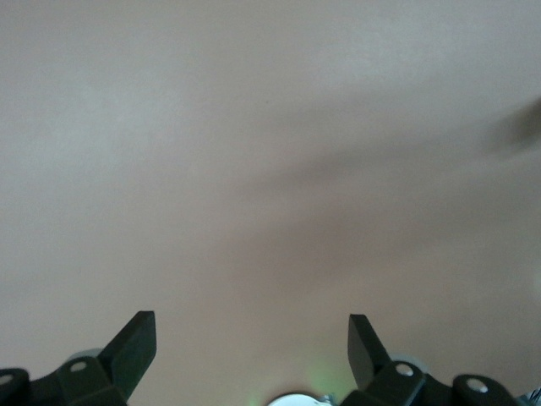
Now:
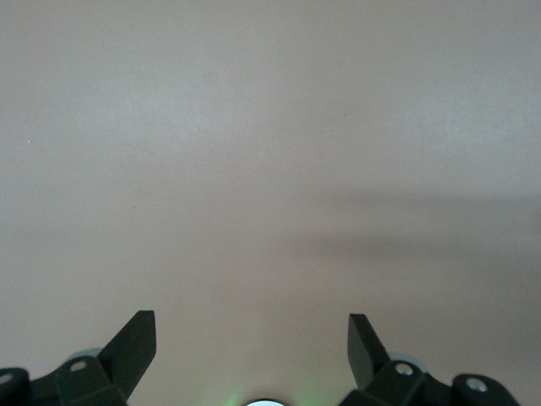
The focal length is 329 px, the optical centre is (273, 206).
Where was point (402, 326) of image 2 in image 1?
[386, 286]
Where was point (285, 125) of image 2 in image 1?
[208, 132]
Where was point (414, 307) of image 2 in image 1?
[392, 265]
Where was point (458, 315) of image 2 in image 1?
[433, 257]
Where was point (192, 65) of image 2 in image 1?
[82, 99]
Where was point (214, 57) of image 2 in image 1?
[104, 83]
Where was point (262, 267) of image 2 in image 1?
[235, 280]
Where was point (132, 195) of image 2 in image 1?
[72, 258]
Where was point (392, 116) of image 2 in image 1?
[316, 88]
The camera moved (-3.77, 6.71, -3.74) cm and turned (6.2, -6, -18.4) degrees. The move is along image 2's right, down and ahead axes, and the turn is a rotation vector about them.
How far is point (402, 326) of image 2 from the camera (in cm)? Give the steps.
In image 1: (386, 286)
Lens distortion: small
Corrected for the turn = (386, 286) rotated by (-6.2, 6, 18.4) degrees = (391, 369)
Shift in y = 369 - 326 = 43 px
Pixels from centre = 369 - 206 = 163 px
Depth = (focal length * move down - pixels from centre * move ahead) / shift = (329 * 6.71 - 163 * (-3.74)) / 43 = (2207.59 - (-609.62)) / 43 = 2817.21 / 43 = 65.5 cm
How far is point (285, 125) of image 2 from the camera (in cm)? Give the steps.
In image 1: (208, 132)
Lens distortion: small
Corrected for the turn = (208, 132) rotated by (-6.2, 6, 18.4) degrees = (264, 158)
Shift in y = 158 - 125 = 33 px
Pixels from centre = 158 - 206 = -48 px
Depth = (focal length * move down - pixels from centre * move ahead) / shift = (329 * 6.71 - (-48) * (-3.74)) / 33 = (2207.59 - 179.52) / 33 = 2028.07 / 33 = 61.5 cm
